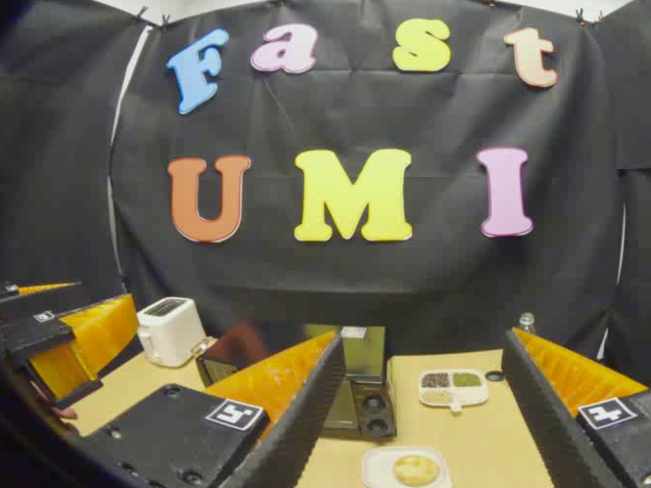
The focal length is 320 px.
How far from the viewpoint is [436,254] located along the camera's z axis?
2.879 ft

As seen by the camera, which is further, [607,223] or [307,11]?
[307,11]

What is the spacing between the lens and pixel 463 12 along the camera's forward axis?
74.7 cm

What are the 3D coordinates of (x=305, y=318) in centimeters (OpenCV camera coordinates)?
(-7.2, 26.6, 97.7)

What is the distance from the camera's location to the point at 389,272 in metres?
0.92

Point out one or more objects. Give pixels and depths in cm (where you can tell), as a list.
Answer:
- divided dish (453, 387): 60.9 cm
- light wooden table (478, 453)

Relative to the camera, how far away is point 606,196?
27.15 inches

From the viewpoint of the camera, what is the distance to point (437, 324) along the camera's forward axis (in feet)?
2.97

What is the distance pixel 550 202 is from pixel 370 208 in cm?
56.9

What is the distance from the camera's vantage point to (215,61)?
0.86 metres

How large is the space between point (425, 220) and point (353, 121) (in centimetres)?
40.7

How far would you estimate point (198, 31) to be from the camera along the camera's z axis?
2.792ft

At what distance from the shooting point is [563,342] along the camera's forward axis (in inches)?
30.69

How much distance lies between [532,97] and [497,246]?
58.9 centimetres

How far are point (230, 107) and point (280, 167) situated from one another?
0.973ft

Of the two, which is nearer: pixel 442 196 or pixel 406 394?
pixel 406 394

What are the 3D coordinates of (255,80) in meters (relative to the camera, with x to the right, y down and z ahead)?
(-0.274, -0.585, 0.891)
